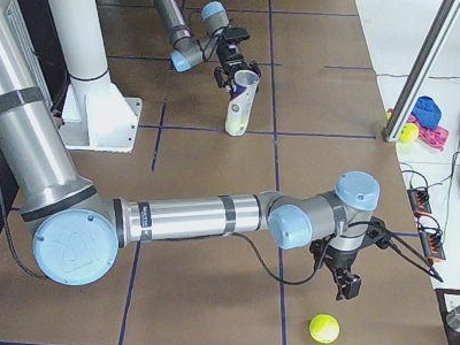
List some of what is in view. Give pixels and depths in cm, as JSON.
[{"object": "blue cloth", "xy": [427, 112], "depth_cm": 167.1}, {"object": "black orange connector strip", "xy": [431, 240], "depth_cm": 128.7}]
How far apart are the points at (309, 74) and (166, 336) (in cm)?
119.6
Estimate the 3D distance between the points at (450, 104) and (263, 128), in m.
0.840
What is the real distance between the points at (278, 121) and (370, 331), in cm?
79.6
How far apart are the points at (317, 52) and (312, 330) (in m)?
1.246
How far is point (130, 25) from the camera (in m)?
1.863
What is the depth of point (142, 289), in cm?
112.1
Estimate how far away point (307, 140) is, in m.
1.449
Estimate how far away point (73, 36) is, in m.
1.154
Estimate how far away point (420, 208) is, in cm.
137.3
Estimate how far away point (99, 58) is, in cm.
123.1
